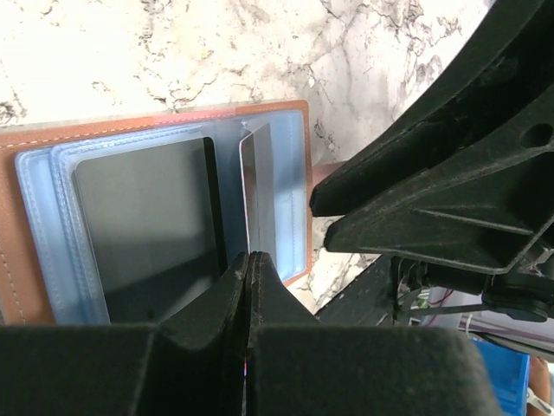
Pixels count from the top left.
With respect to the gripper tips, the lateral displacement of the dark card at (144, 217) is 3.8 cm left.
